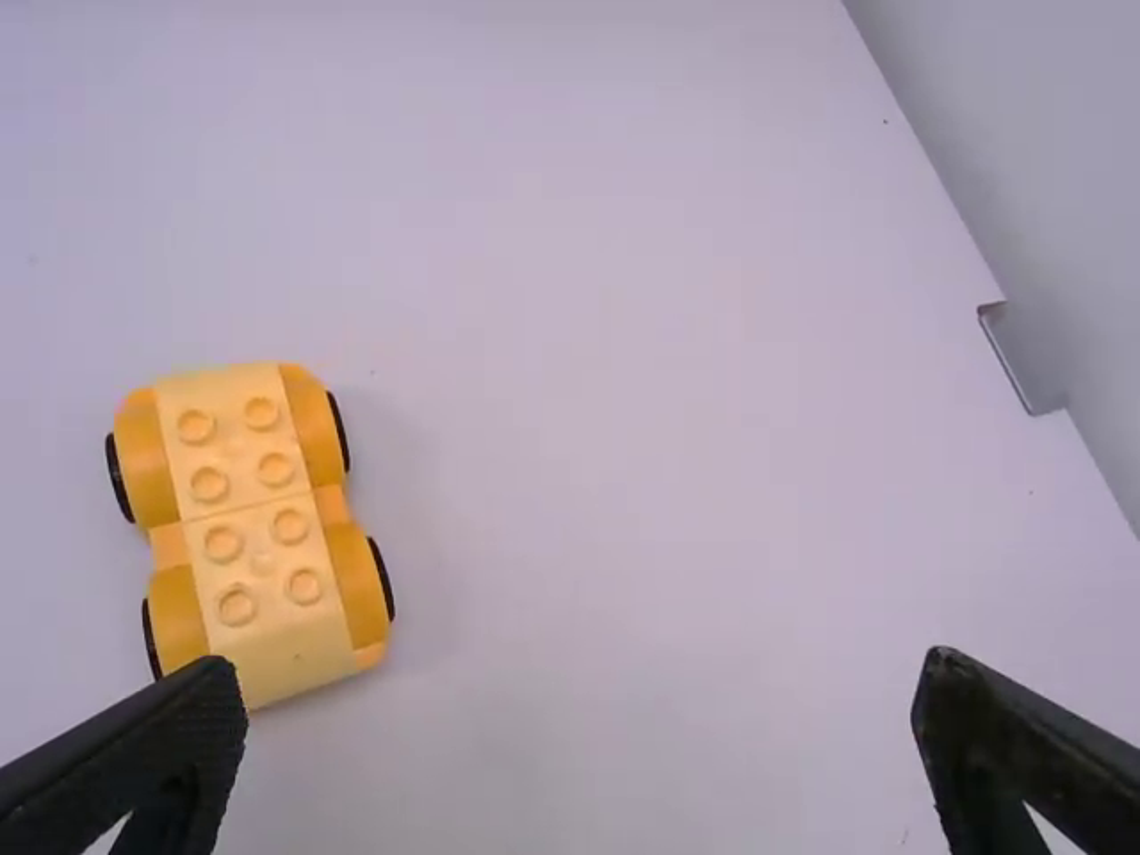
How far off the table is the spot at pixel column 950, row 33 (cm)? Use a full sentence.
The spot at pixel column 950, row 33 is 3.2 centimeters above the table.
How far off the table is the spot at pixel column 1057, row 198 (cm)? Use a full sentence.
Relative to the table, the height of the spot at pixel column 1057, row 198 is 3.5 centimeters.
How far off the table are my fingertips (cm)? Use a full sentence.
To bring its tips level with the table, the hand must descend 13.2 centimeters.
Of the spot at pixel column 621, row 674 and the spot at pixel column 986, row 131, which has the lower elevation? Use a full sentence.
The one that's lower is the spot at pixel column 621, row 674.
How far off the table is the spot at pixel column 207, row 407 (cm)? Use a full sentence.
The spot at pixel column 207, row 407 is 4.1 centimeters above the table.
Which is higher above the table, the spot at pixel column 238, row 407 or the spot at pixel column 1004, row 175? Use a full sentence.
The one that's higher is the spot at pixel column 238, row 407.
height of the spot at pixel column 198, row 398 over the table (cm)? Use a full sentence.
Relative to the table, the height of the spot at pixel column 198, row 398 is 4.0 centimeters.
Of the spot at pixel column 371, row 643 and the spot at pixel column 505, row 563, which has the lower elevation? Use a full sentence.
The one that's lower is the spot at pixel column 505, row 563.
